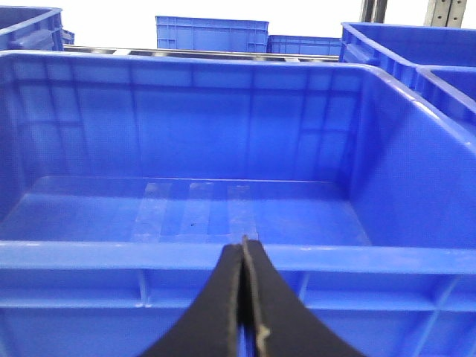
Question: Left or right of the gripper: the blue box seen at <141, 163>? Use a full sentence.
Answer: To bring the tool in line with the blue box seen at <141, 163>, nudge it left.

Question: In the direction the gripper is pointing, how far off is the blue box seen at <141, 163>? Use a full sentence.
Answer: Along the gripper's pointing direction, the blue box seen at <141, 163> lies ahead of the fingertips by 351 millimetres.

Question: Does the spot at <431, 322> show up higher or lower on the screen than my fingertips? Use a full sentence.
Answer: The spot at <431, 322> is lower in the image.

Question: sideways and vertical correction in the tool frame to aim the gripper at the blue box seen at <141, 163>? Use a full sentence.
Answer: Aligning the claw with the blue box seen at <141, 163> in the end effector's frame takes 128 millimetres left and 89 millimetres down.

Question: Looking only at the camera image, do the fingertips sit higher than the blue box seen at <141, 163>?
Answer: No.

